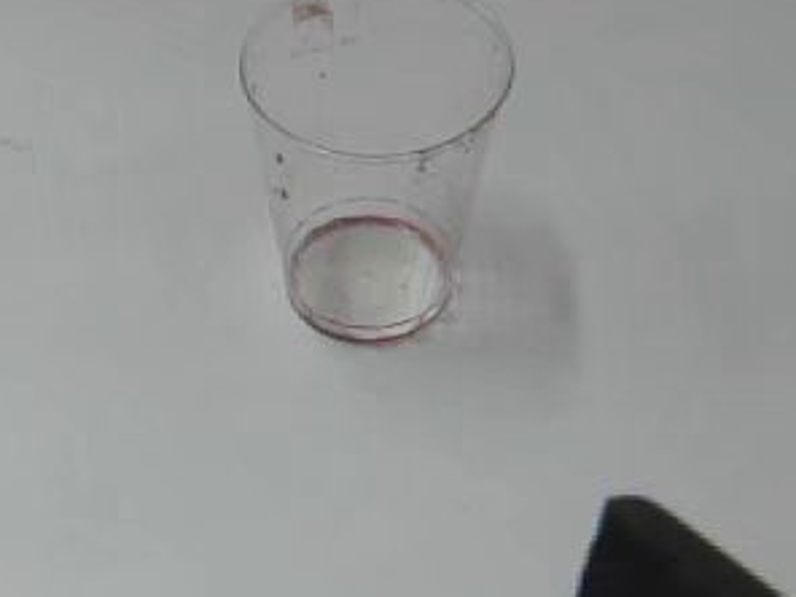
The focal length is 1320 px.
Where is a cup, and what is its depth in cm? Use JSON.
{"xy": [375, 79], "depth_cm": 39.7}
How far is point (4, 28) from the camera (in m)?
0.502
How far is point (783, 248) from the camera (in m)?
0.412
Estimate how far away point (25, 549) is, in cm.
36.9
